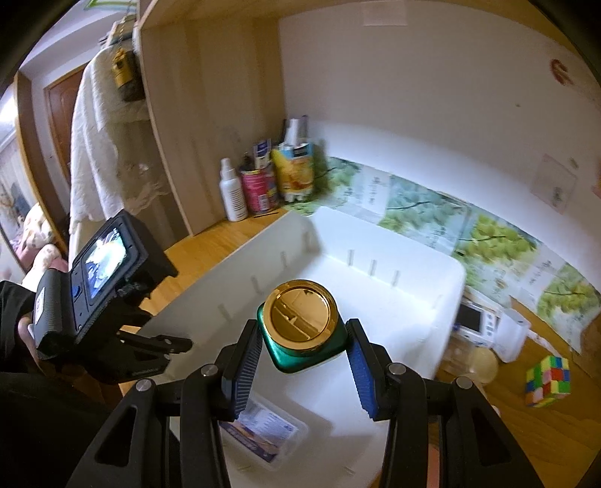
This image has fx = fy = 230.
Report the point-to-point distance between the bin at (x=395, y=318) and the gold lid at (x=301, y=318).
around 9.5 in

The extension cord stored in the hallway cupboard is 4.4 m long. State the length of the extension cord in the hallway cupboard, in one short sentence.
The extension cord is 4.4 m long.

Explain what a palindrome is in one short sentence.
A palindrome is a word or phrase that reads the same forwards and backwards.

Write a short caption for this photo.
Gripper holding a gold-topped green jar

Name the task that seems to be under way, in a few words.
Gripping a jar over a bin

Say whether the spot at (x=477, y=318) is located less than 20 in from the camera that shot this.
yes

Measure the straight-line distance from the surface at (x=136, y=267) to the spot at (x=477, y=318).
around 14.9 in

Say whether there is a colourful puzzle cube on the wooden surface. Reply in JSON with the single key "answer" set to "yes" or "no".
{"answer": "yes"}

